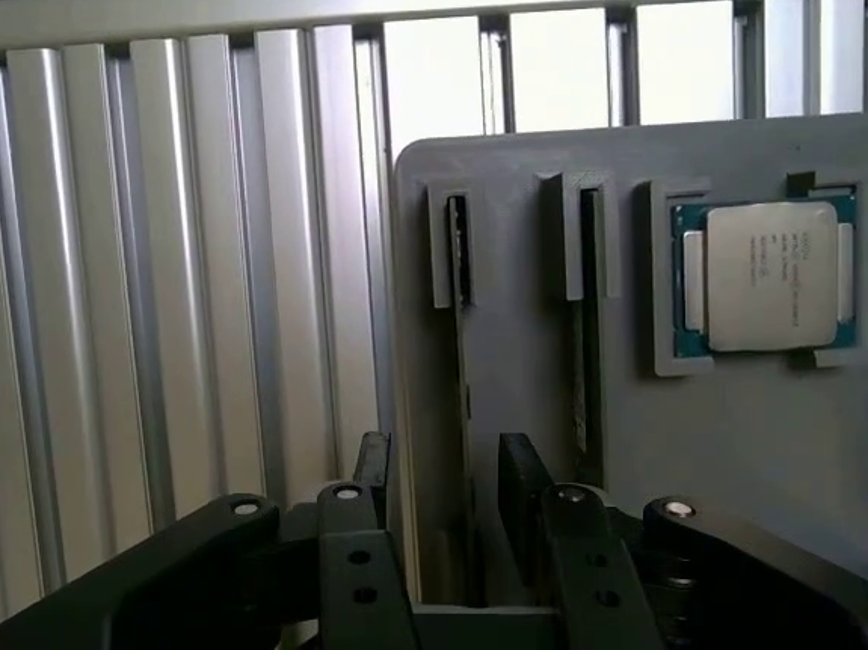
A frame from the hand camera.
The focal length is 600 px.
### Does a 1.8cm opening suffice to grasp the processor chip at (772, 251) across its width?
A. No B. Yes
A

